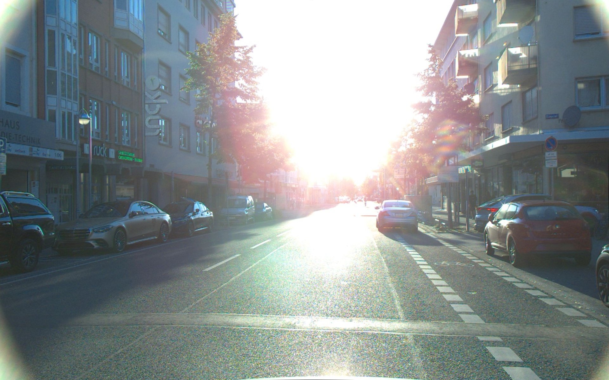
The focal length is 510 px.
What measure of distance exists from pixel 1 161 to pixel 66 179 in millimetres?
6569

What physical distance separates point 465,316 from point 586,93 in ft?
64.7

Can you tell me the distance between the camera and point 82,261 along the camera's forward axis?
15.0m

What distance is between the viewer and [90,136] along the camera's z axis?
1866 centimetres

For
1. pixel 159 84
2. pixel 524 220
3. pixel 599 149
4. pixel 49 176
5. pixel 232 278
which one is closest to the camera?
pixel 232 278

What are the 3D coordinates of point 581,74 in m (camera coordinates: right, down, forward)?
(12.12, -4.78, 22.80)

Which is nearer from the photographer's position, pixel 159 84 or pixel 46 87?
pixel 46 87

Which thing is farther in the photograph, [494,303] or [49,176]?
[49,176]

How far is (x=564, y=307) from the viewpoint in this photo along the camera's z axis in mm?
7864

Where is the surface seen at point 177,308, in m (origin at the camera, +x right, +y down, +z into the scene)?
(-1.98, 1.74, 7.67)

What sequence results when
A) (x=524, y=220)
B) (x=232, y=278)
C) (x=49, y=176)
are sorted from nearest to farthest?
(x=232, y=278) < (x=524, y=220) < (x=49, y=176)

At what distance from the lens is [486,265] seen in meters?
12.8

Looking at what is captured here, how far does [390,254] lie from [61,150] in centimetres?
1286

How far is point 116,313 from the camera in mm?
7480

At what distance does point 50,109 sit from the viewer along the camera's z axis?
19.1m

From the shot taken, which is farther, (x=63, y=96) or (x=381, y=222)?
(x=381, y=222)

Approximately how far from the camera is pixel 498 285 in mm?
9794

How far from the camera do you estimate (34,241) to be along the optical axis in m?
12.0

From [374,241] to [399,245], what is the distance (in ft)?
5.08

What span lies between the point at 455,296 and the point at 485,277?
8.56 ft

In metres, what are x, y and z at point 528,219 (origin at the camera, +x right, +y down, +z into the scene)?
(4.99, 0.70, 11.67)

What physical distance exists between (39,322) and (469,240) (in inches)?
688

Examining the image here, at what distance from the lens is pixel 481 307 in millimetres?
7787
